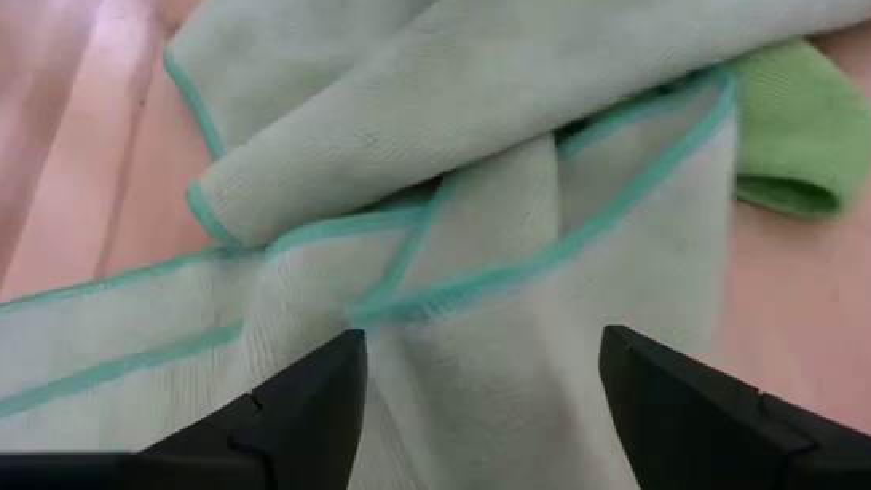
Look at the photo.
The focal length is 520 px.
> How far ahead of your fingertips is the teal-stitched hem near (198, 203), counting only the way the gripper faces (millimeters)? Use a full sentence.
Looking down the gripper's axis, the fingertips are behind the teal-stitched hem near (198, 203) by 81 mm.
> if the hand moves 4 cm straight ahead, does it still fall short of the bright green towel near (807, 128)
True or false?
True.
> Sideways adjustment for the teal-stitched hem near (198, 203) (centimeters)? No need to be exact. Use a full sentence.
The left/right gap between the gripper fingers and the teal-stitched hem near (198, 203) measures 9 cm to the left.
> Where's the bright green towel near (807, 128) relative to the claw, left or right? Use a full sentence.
The side of the gripper that the bright green towel near (807, 128) is on is the right.
